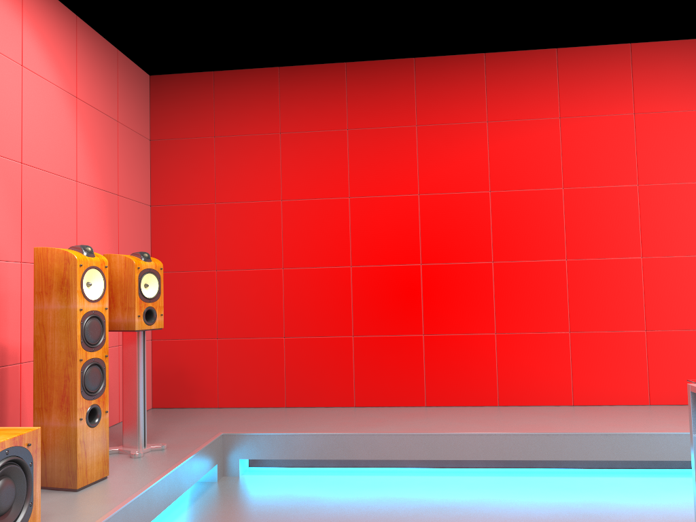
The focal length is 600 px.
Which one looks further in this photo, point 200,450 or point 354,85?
point 354,85

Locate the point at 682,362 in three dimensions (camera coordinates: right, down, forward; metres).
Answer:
(2.25, 0.68, 4.06)

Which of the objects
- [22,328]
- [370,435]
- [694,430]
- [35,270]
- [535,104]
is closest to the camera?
[694,430]

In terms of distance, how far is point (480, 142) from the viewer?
4279 millimetres

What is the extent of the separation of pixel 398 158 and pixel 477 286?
107 cm

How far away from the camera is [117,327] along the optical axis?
315 centimetres

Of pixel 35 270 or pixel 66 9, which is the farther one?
pixel 66 9

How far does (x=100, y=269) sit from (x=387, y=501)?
1.80 metres

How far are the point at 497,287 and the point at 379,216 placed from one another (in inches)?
38.0

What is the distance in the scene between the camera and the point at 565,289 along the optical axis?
4164 millimetres

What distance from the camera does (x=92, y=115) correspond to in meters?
3.72

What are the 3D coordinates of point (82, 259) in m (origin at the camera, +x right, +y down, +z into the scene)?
(-1.15, 0.00, 2.61)

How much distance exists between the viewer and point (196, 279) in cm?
445

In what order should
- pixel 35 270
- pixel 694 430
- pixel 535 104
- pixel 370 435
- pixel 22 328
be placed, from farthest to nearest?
pixel 535 104 → pixel 370 435 → pixel 22 328 → pixel 35 270 → pixel 694 430

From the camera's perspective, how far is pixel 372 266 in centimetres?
432

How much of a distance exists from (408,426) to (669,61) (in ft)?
10.1

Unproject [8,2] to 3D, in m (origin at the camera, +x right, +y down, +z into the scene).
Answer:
(-1.67, -1.27, 2.97)

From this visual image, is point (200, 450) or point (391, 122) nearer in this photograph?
point (200, 450)

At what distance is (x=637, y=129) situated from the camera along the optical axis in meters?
4.17

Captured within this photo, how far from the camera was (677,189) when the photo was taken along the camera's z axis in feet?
13.5

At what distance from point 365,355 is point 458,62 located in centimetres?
220

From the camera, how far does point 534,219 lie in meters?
4.21

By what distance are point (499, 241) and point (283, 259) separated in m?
1.55
